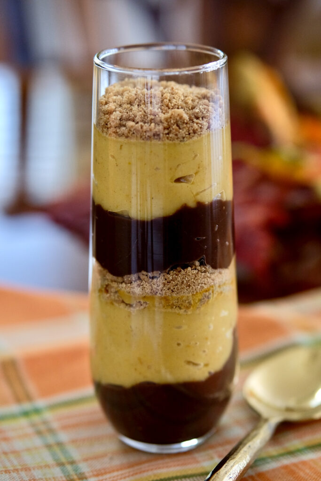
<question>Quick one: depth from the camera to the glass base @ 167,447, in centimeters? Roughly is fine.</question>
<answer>That's 33 cm.</answer>
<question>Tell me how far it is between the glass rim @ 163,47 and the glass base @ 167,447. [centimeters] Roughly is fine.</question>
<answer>Around 15 cm.</answer>
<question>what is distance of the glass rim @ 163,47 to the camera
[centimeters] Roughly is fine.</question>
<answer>It's roughly 34 cm from the lens.</answer>
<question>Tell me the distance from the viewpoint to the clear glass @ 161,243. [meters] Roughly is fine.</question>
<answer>Close to 0.31 m.</answer>
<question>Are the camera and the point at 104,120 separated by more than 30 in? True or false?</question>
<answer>false</answer>
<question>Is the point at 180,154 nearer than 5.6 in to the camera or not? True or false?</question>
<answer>false</answer>
